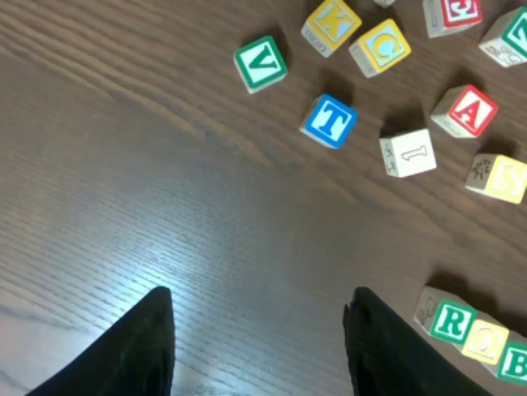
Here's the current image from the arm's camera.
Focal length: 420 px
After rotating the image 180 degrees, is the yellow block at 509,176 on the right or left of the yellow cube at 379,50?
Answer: left
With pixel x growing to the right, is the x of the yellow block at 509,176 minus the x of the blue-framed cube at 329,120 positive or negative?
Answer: positive
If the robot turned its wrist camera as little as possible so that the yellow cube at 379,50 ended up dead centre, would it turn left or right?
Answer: right
